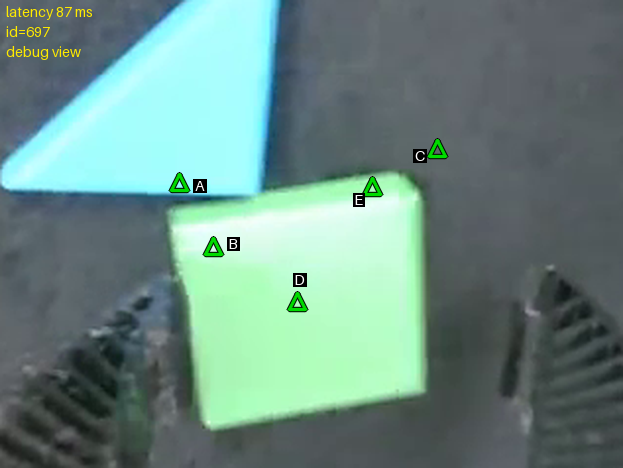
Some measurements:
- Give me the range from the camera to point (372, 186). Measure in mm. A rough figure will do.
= 134
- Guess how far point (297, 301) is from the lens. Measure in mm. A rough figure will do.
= 135
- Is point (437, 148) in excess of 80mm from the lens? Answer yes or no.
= Yes
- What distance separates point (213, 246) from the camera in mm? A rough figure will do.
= 128
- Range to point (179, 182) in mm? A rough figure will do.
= 122
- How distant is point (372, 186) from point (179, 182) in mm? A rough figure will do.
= 30
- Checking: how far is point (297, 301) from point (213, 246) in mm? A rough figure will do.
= 16
